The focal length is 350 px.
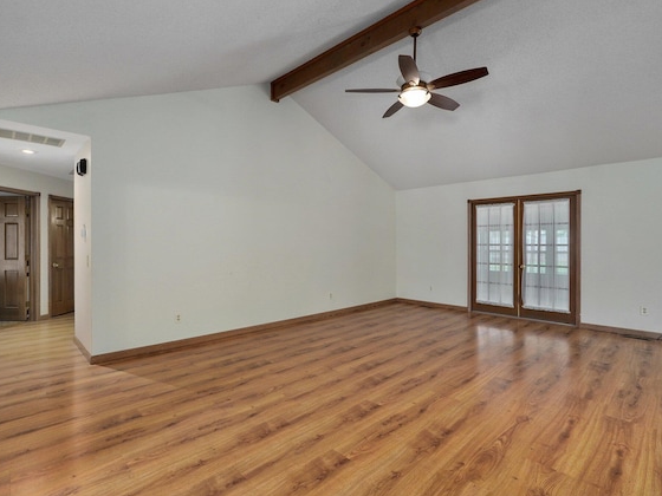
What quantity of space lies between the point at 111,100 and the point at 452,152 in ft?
15.8

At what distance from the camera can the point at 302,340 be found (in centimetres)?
470

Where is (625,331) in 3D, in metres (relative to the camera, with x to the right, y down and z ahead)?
(4.27, 1.21, 4.90)

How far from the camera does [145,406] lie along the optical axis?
2.83 m

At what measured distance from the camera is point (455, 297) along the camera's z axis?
673 centimetres

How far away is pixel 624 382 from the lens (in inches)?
126

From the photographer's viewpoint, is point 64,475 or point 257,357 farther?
point 257,357

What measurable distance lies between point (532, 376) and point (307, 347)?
248 cm

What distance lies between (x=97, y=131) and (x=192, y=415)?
317 centimetres

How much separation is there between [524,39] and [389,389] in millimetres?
3707

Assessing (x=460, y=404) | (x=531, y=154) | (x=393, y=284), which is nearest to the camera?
(x=460, y=404)

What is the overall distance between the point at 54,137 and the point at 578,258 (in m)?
7.16

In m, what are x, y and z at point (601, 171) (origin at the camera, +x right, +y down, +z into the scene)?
(4.08, -1.15, 5.12)

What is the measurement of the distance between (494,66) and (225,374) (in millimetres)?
4445

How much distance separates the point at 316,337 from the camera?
4873mm

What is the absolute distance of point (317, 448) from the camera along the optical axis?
2.22 m

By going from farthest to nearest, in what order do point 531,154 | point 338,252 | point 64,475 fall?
point 338,252 > point 531,154 > point 64,475

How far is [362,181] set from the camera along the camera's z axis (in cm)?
690

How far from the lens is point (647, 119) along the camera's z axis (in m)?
4.09

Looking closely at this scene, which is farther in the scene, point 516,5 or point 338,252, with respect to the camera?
point 338,252

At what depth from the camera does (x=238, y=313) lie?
495 centimetres

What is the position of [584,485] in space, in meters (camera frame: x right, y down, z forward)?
(1.37, 1.29, 1.83)

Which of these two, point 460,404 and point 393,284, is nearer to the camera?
point 460,404
